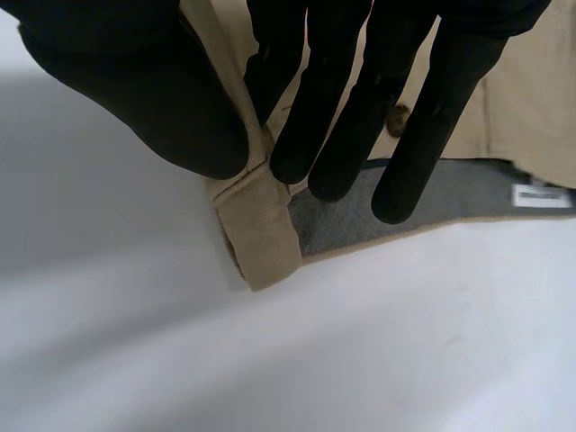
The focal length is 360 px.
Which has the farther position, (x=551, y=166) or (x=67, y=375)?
(x=551, y=166)

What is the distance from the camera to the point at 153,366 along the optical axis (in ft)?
0.548

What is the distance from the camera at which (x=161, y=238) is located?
0.556ft

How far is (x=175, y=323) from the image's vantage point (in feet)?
0.560

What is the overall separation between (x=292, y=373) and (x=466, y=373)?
0.126m

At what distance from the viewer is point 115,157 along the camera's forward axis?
163mm

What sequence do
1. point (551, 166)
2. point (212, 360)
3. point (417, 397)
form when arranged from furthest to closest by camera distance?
point (551, 166), point (417, 397), point (212, 360)

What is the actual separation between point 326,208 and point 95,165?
119 millimetres

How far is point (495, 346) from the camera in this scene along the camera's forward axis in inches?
9.69

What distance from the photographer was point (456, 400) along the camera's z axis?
228 millimetres

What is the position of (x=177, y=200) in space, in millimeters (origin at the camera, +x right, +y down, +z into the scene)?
(-52, -6, 173)

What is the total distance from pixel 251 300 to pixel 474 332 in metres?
0.160

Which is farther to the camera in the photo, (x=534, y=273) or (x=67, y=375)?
(x=534, y=273)

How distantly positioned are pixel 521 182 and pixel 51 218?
0.304m

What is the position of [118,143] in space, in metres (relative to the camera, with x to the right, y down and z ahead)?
(-0.077, -0.032, 0.163)

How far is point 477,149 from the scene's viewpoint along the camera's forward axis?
0.254 meters

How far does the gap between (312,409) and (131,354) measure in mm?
101

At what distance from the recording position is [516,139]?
0.254 m

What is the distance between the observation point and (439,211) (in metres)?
0.233

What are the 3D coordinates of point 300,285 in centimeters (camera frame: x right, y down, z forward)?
(0.8, 3.9, 19.3)

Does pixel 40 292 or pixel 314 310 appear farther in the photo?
pixel 314 310

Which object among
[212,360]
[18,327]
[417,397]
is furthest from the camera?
[417,397]

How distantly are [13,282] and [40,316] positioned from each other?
0.059 feet
